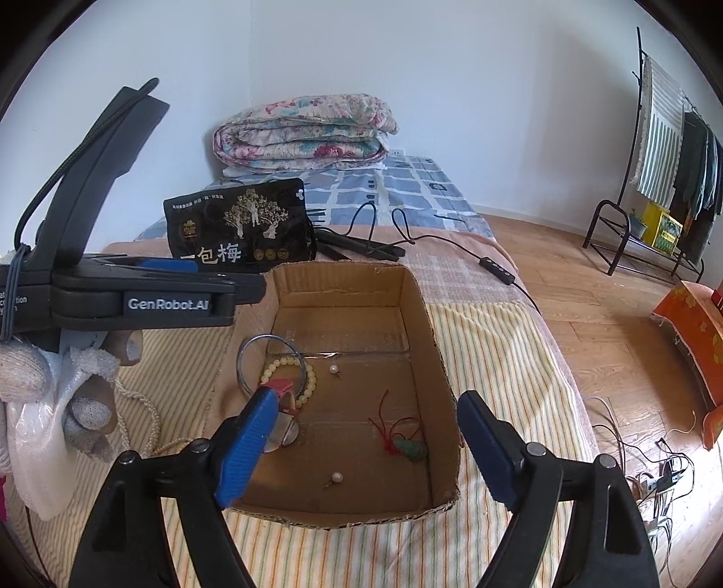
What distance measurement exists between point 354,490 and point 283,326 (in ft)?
0.658

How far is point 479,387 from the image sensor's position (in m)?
0.263

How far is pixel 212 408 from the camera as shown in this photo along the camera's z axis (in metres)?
0.176

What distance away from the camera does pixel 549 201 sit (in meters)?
1.433

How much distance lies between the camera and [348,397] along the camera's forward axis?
0.254m

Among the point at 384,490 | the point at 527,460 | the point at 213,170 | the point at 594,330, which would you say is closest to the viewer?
the point at 527,460

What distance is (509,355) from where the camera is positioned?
0.952ft

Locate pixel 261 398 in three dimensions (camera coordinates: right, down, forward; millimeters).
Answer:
(-40, 32, 100)

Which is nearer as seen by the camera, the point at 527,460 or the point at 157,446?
the point at 527,460

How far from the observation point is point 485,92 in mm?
1049

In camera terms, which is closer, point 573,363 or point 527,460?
point 527,460

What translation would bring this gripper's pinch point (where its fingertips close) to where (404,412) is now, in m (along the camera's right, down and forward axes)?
(0.036, 0.052, 0.113)

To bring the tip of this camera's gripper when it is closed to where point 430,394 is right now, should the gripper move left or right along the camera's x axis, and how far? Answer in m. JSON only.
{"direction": "right", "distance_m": 0.055}

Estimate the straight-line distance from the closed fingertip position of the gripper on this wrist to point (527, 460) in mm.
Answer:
81

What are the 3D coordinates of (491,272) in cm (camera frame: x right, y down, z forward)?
(21.6, -7.3, 43.2)

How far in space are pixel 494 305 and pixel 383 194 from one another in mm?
546

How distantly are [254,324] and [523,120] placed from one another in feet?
5.767

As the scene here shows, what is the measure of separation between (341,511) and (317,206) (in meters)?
0.672

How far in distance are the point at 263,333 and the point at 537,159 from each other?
71.14 inches

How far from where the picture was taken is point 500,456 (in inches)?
2.81

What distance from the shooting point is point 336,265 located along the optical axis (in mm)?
319

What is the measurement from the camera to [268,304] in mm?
309

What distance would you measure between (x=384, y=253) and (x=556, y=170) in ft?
5.483

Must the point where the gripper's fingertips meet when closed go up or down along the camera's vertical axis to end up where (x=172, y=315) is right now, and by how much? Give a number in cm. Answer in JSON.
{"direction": "up", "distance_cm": 3.7}

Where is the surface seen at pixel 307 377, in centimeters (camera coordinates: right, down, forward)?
(-5.6, 6.2, 26.7)

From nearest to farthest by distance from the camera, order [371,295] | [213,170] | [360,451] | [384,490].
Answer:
[384,490] → [360,451] → [371,295] → [213,170]

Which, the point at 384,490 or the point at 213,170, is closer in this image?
the point at 384,490
